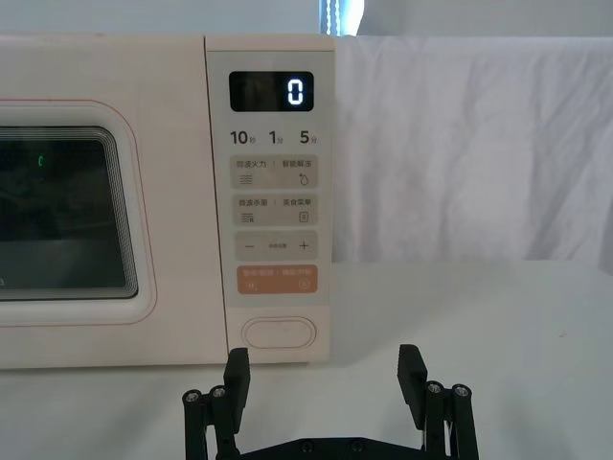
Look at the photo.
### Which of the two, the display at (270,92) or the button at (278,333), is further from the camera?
That's the button.

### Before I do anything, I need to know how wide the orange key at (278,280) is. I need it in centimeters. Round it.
roughly 2 centimeters

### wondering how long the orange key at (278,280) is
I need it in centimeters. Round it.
Maybe 6 centimeters.

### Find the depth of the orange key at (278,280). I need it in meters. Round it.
It's roughly 0.28 meters from the lens.

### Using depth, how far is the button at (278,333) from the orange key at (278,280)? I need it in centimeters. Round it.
About 5 centimeters apart.

